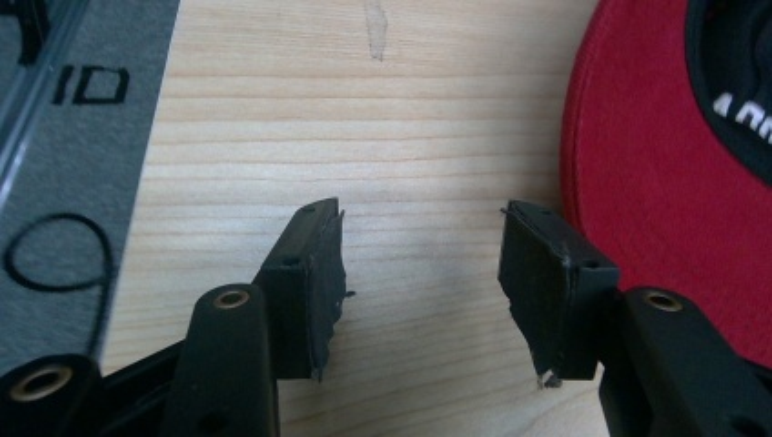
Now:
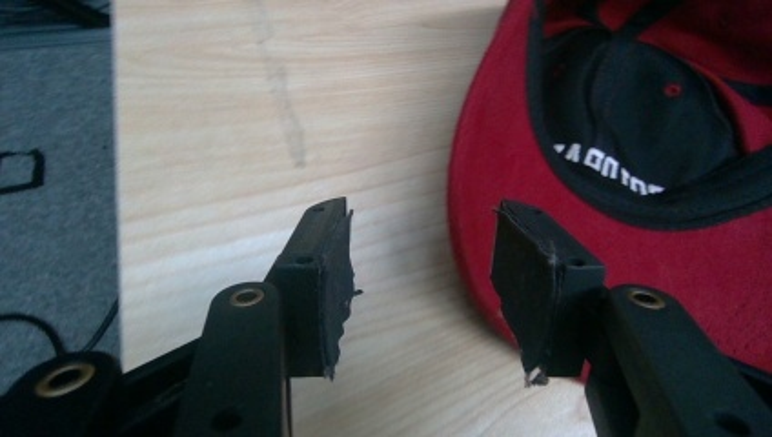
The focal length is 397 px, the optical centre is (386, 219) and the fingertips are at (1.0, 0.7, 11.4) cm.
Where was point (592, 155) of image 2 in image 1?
[748, 111]
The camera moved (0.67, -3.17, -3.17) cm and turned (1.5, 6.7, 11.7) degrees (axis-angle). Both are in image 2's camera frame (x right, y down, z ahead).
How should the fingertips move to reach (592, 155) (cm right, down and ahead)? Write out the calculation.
In image 1: (748, 111)
Lens distortion: small
Without the rotation = (748, 111) rotated by (-1.5, -6.7, -11.7) degrees = (644, 71)
Disparity in y = 71 - 155 = -84 px
Pixels from centre = 71 - 219 = -148 px
Depth = (focal length * move down - pixels from centre * move ahead) / disparity = (397 * (-3.17) - (-148) * (-3.17)) / (-84) = (-1258.49 - 469.16) / (-84) = -1727.65 / (-84) = 20.6 cm
Right of the camera = (x - centre x) * depth / focal length = (592 - 386) * 20.6 / 397 = 10.7 cm
Down from the camera = (y - centre y) * depth / focal length = (155 - 219) * 20.6 / 397 = -3.3 cm
From the fingertips = (right, down, depth) - fingertips = (10.7, -3.3, 20.6) - (1.0, 0.7, 11.4) = (9.7, -4.0, 9.2) cm
Between the fingers? no
